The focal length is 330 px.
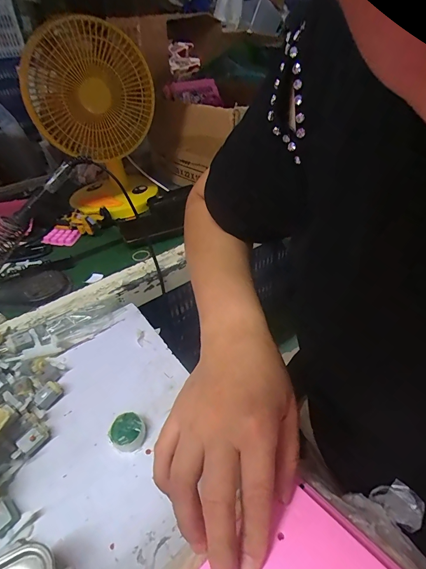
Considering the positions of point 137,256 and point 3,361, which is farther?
point 137,256

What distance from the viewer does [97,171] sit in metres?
0.79

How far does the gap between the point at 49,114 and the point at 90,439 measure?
0.51 meters

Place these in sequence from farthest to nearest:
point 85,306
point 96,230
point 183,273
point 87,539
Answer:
point 96,230, point 183,273, point 85,306, point 87,539

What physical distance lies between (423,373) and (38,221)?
69.5 cm

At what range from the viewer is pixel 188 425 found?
220 mm

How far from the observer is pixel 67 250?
605mm

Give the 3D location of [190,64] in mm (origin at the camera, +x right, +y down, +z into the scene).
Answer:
(-123, -1213, 1815)

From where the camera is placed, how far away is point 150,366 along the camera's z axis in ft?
1.27

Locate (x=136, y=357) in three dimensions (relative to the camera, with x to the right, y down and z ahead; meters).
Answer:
(-0.094, 0.089, 0.403)

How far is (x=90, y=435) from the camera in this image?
1.082ft

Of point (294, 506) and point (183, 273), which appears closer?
point (294, 506)

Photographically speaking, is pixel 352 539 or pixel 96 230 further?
pixel 96 230

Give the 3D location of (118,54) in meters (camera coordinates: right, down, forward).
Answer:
(-0.160, -0.385, 0.550)

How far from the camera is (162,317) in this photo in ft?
3.35

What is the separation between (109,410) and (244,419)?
0.20 metres

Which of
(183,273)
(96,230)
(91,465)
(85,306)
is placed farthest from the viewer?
(96,230)

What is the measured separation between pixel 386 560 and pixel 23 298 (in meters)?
0.50

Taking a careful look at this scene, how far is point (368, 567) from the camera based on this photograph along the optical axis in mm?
203

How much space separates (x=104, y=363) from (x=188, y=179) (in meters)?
0.48

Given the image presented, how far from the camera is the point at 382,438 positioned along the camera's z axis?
0.39 metres

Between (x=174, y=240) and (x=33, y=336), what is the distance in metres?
0.28

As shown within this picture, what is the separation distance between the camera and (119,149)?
2.109ft
